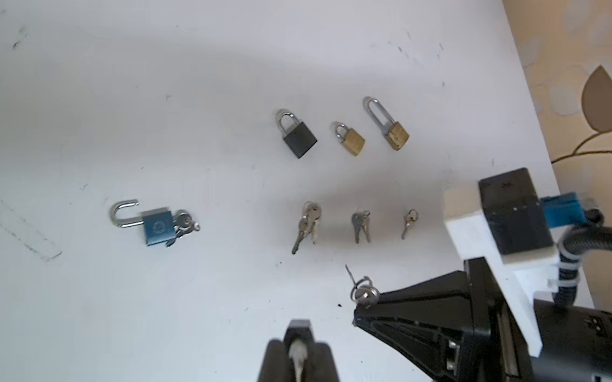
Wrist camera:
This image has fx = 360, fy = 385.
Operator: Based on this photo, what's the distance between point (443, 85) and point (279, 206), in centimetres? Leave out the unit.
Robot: 34.7
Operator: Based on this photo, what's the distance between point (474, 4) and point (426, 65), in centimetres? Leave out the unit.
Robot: 22.3
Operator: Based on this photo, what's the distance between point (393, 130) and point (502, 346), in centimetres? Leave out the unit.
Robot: 31.0
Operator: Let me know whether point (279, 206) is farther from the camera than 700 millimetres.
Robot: No.
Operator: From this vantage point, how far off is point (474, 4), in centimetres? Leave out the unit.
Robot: 66.3
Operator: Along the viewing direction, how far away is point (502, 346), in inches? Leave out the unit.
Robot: 8.3
